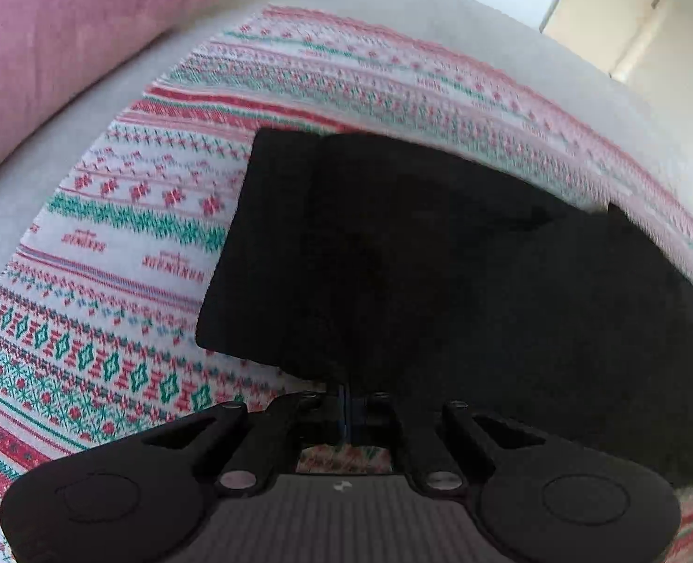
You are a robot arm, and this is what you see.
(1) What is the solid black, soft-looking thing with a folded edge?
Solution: A piece of black fabric
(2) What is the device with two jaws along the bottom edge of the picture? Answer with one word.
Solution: Gripper
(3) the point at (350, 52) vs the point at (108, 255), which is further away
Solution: the point at (350, 52)
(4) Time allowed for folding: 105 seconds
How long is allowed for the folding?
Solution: The time allowed for folding is 105 seconds.
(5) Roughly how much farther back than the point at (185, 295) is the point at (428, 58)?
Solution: around 184 millimetres
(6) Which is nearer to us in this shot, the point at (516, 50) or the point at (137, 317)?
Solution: the point at (137, 317)
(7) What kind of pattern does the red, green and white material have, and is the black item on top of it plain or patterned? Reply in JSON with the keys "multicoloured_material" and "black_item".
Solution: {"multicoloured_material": "rows of small decorative motifs and stripes", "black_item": "plain"}
